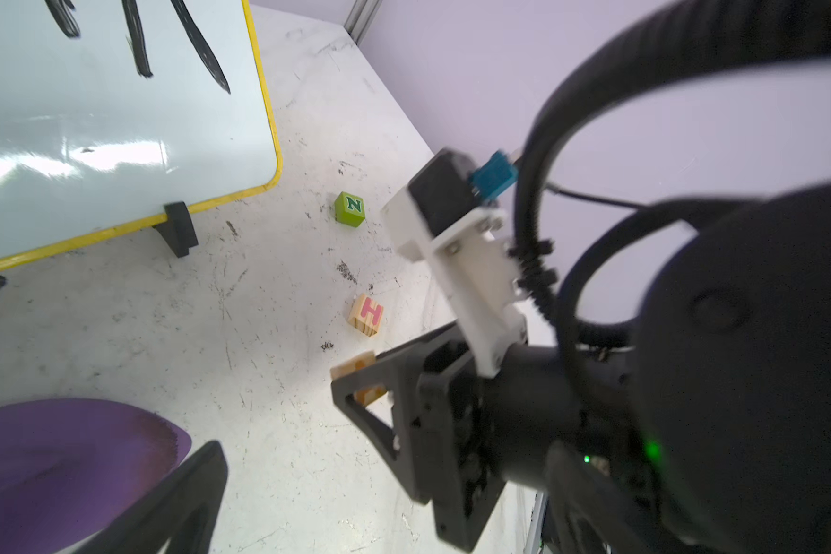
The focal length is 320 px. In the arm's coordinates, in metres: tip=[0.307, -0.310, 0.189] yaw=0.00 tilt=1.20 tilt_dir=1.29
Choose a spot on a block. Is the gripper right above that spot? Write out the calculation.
Block: at (348, 205)
Spot straight below the gripper: (242, 500)
Error right in the image ≈ 0.041 m
Error up in the image ≈ 0.267 m
Image right, in the arm's axes = (cos(yaw), sin(yaw)) = (cos(0.00), sin(0.00)) = (1.000, 0.000)
Image up, in the arm's axes = (-sin(yaw), cos(yaw)) = (0.000, 1.000)
Move = error right × image right + error up × image up = 0.041 × (1.000, 0.000) + 0.267 × (0.000, 1.000) = (0.041, 0.267) m
New position = tip + move = (0.307, -0.310) + (0.041, 0.267) = (0.348, -0.043) m
Length of the move = √(0.041² + 0.267²) = 0.270 m
Lined up (within 0.02 m)? 0.270 ≥ 0.02, so no
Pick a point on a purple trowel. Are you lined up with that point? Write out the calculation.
Purple trowel: at (49, 465)
Spot straight below the gripper: (242, 500)
Error right in the image ≈ -0.098 m
Error up in the image ≈ 0.008 m
Image right, in the arm's axes = (cos(yaw), sin(yaw)) = (cos(0.00), sin(0.00)) = (1.000, 0.000)
Image up, in the arm's axes = (-sin(yaw), cos(yaw)) = (0.000, 1.000)
Move = error right × image right + error up × image up = -0.098 × (1.000, 0.000) + 0.008 × (0.000, 1.000) = (-0.098, 0.008) m
New position = tip + move = (0.307, -0.310) + (-0.098, 0.008) = (0.209, -0.302) m
Length of the move = √((-0.098)² + 0.008²) = 0.098 m
Lined up (within 0.02 m)? 0.098 ≥ 0.02, so no
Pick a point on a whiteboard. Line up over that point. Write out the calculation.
Whiteboard: at (77, 142)
Spot straight below the gripper: (242, 500)
Error right in the image ≈ -0.151 m
Error up in the image ≈ 0.156 m
Image right, in the arm's axes = (cos(yaw), sin(yaw)) = (cos(0.00), sin(0.00)) = (1.000, 0.000)
Image up, in the arm's axes = (-sin(yaw), cos(yaw)) = (0.000, 1.000)
Move = error right × image right + error up × image up = -0.151 × (1.000, 0.000) + 0.156 × (0.000, 1.000) = (-0.151, 0.156) m
New position = tip + move = (0.307, -0.310) + (-0.151, 0.156) = (0.156, -0.154) m
Length of the move = √((-0.151)² + 0.156²) = 0.217 m
Already lined up (within 0.02 m)? 0.217 ≥ 0.02, so no
